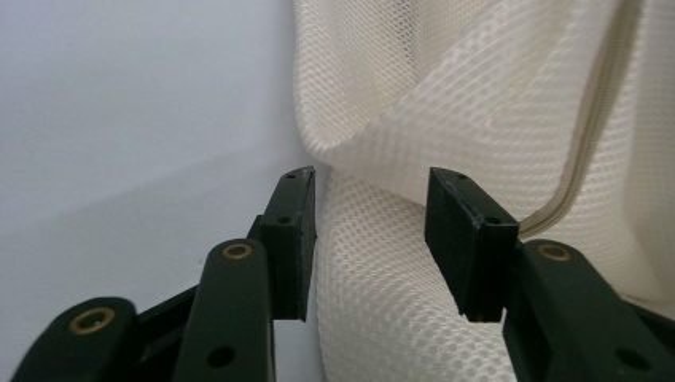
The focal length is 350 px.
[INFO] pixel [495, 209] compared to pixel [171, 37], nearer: Pixel [495, 209]
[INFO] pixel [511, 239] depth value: 3.0 in
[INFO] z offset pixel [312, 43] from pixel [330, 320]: 1.5 in
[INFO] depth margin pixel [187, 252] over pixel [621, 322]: 3.2 in
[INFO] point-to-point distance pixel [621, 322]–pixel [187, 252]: 5.2 in
